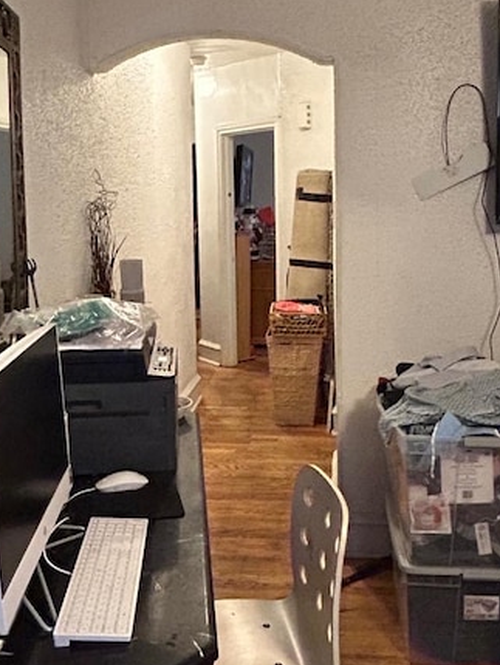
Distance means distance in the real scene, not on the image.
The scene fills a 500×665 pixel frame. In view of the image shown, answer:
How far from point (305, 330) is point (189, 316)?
38.9 inches

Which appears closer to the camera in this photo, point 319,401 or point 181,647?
point 181,647

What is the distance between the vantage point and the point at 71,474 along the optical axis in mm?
1687

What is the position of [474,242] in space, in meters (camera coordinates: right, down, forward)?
(0.81, -0.33, 2.53)

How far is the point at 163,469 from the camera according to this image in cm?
171

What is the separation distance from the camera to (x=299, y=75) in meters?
4.97

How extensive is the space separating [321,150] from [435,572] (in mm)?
3512

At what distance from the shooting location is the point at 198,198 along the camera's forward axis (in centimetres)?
591

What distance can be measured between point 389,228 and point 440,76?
0.57m

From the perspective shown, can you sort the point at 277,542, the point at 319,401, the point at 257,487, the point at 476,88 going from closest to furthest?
the point at 476,88, the point at 277,542, the point at 257,487, the point at 319,401

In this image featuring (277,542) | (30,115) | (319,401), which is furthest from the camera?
(319,401)

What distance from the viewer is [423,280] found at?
2579mm

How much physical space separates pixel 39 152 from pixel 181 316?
257 cm

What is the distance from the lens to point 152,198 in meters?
3.71

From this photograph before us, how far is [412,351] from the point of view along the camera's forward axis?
2643mm

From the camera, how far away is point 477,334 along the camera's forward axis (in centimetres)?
259

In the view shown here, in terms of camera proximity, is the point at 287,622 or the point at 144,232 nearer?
the point at 287,622

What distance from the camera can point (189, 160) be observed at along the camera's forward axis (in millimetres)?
4917

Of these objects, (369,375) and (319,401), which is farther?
(319,401)

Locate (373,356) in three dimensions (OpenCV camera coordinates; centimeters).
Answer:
(47, 8, 266)

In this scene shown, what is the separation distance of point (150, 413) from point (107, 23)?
5.22 ft

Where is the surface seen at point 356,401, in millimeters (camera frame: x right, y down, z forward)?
(407, 255, 2708)

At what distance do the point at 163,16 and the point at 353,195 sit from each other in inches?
38.0
